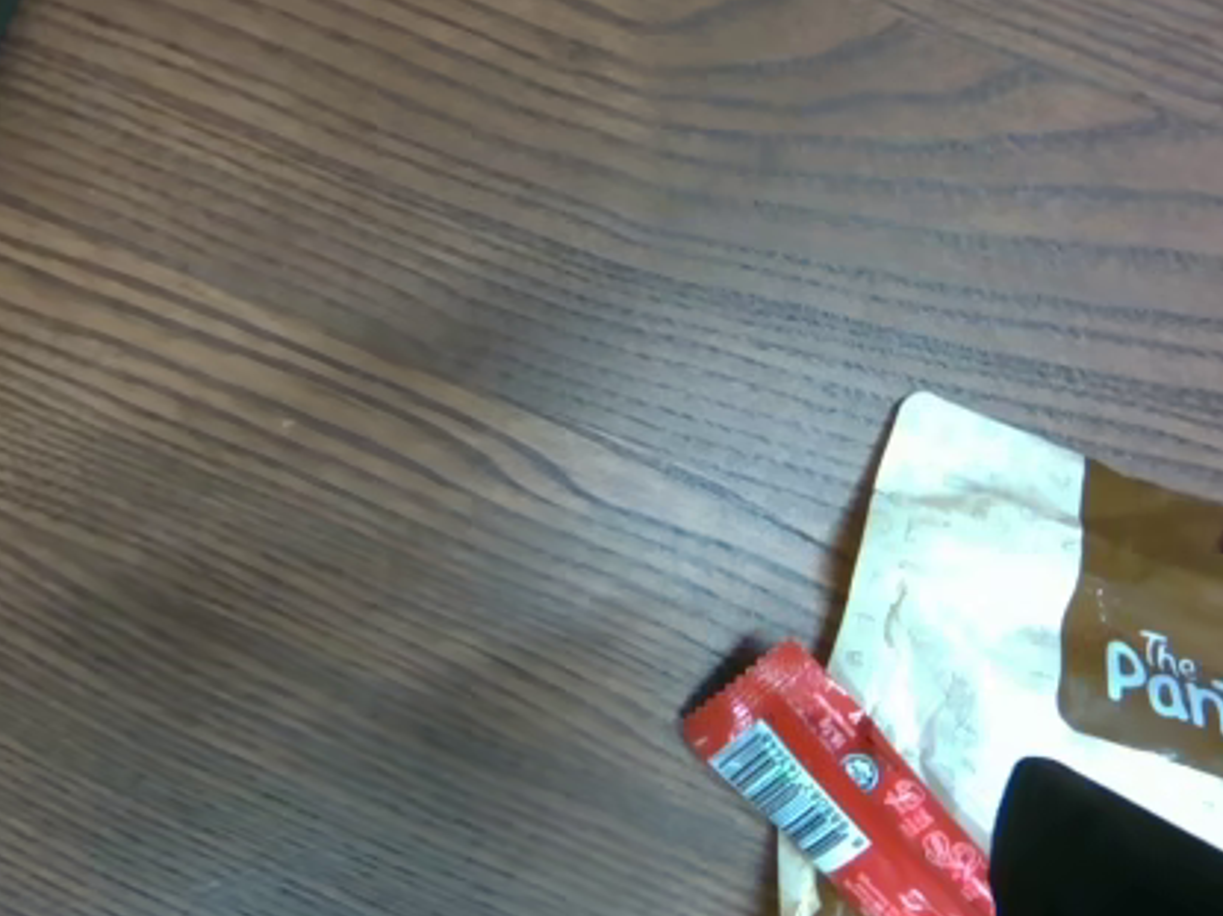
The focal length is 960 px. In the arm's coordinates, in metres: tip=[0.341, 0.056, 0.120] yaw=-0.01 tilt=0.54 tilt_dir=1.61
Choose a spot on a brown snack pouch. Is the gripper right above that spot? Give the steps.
Brown snack pouch: pixel (1150, 634)
Spot straight below the gripper: (485, 664)
Error right in the picture ≈ 0.141 m
Error up in the picture ≈ 0.010 m
Picture right, in the arm's axes = (cos(yaw), sin(yaw)) = (cos(-0.01), sin(-0.01)) = (1.000, -0.010)
Picture up, in the arm's axes = (-sin(yaw), cos(yaw)) = (0.010, 1.000)
Move = error right * picture right + error up * picture up = 0.141 * (1.000, -0.010) + 0.010 * (0.010, 1.000) = (0.141, 0.009) m
Goal = tip + move = (0.341, 0.056) + (0.141, 0.009) = (0.482, 0.065) m
Distance to move = sqrt(0.141^2 + 0.009^2) = 0.141 m
Lined up (within 0.02 m)? 0.141 >= 0.02, so no
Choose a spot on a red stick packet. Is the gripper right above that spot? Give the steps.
Red stick packet: pixel (782, 734)
Spot straight below the gripper: (485, 664)
Error right in the picture ≈ 0.065 m
Error up in the picture ≈ -0.012 m
Picture right, in the arm's axes = (cos(yaw), sin(yaw)) = (cos(-0.01), sin(-0.01)) = (1.000, -0.010)
Picture up, in the arm's axes = (-sin(yaw), cos(yaw)) = (0.010, 1.000)
Move = error right * picture right + error up * picture up = 0.065 * (1.000, -0.010) + (-0.012) * (0.010, 1.000) = (0.065, -0.013) m
Goal = tip + move = (0.341, 0.056) + (0.065, -0.013) = (0.406, 0.043) m
Distance to move = sqrt(0.065^2 + (-0.013)^2) = 0.066 m
Lined up (within 0.02 m)? 0.066 >= 0.02, so no
